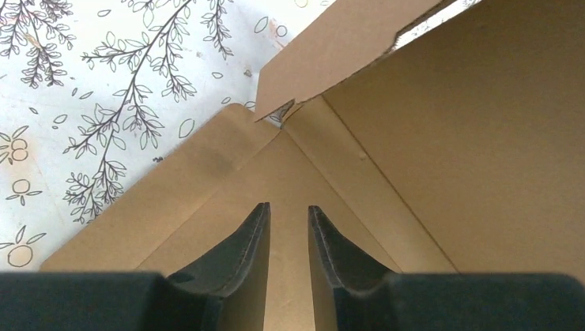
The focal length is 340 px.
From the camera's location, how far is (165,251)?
0.511 ft

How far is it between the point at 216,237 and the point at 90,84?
0.289 feet

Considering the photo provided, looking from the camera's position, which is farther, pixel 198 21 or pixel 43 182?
pixel 198 21

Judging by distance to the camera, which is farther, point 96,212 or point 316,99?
point 316,99

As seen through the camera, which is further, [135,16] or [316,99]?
[316,99]

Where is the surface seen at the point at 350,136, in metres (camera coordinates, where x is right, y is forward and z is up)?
(0.033, 0.193, 0.017)

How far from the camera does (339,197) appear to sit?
0.628 feet

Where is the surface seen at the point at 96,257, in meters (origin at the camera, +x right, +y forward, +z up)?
(-0.084, 0.145, -0.040)

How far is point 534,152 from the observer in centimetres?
12.1

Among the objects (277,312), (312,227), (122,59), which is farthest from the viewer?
(277,312)

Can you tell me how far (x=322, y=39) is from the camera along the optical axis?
124 millimetres

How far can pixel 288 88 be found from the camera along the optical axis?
139 millimetres

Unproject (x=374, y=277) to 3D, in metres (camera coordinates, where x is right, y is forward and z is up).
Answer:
(0.018, 0.072, -0.024)

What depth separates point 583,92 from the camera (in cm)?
9.6

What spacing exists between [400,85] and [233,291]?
114mm

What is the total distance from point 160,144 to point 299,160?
0.070 metres

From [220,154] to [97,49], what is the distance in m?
0.070

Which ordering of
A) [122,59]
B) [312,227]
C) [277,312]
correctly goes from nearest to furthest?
[312,227] < [122,59] < [277,312]

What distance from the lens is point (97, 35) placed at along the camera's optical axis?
0.487 feet

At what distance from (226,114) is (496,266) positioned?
0.547 feet

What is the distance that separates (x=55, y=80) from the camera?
0.142 metres

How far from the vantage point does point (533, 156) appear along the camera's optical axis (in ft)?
0.401

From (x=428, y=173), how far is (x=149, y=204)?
0.443 ft
